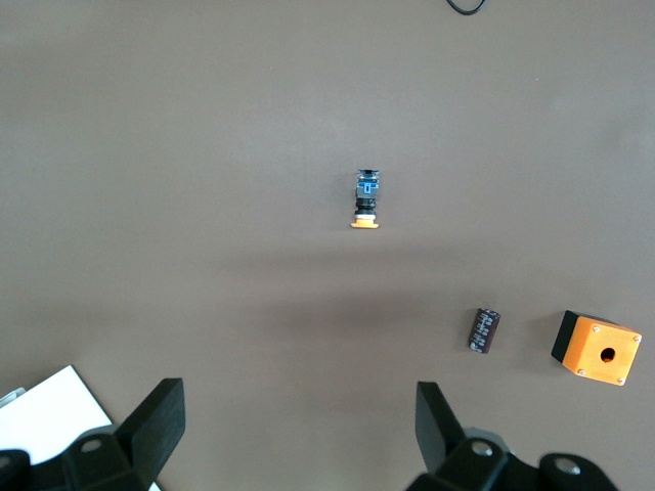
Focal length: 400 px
Query: Find the distance between the spot at (284, 146) and the camera.
a: 536.7 cm b: 56.4 cm c: 119.5 cm d: 253.3 cm
Result: b
Query: Give an estimate of the distance between the spot at (323, 48) and the spot at (352, 300).
a: 136.2 cm b: 70.1 cm c: 36.0 cm
Result: c
Query: How far is the spot at (235, 413) from me, looking through this camera?
a: 116.6 cm b: 62.8 cm
Result: b
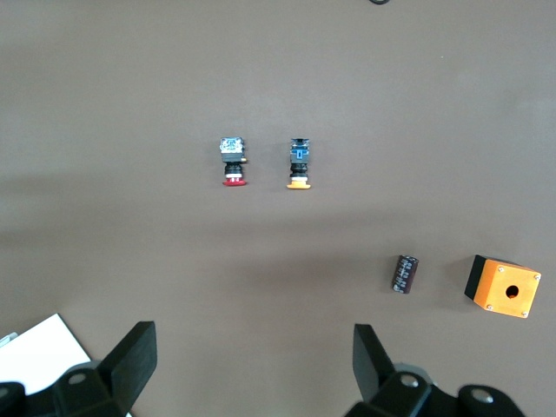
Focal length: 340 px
Query: Find the distance between the spot at (78, 366) and the camera.
a: 11.8 cm b: 22.6 cm
Result: a
Query: Give an estimate of the distance between the spot at (474, 268) and the spot at (152, 367).
a: 59.2 cm b: 40.1 cm
Result: a
Query: How far is the spot at (474, 268) from me, looking through this camera?
a: 18.3 cm b: 58.5 cm c: 104.5 cm d: 32.7 cm
Result: b
